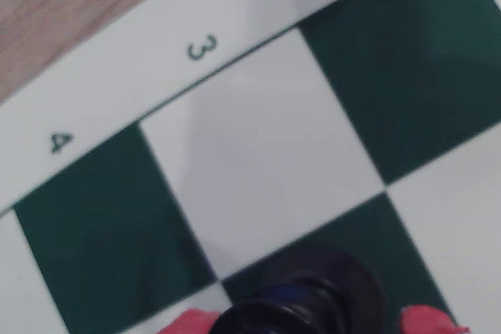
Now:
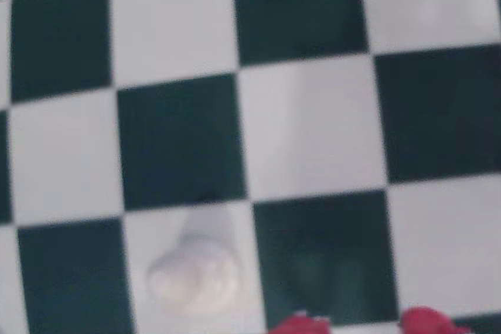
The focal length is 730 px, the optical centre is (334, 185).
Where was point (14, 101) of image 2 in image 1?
out of view
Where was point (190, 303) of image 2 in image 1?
out of view
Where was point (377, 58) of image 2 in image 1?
out of view
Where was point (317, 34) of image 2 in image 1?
out of view
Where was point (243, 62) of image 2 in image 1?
out of view
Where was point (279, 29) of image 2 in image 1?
out of view
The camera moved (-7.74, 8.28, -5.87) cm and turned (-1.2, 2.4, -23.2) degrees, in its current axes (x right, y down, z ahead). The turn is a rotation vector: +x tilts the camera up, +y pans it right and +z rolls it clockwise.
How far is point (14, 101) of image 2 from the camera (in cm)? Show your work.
Same point in image 1: out of view, so can't triangulate
Estimated depth ≈ 20.3 cm
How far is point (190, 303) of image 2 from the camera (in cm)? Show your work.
Same point in image 1: out of view, so can't triangulate
Estimated depth ≈ 16.2 cm
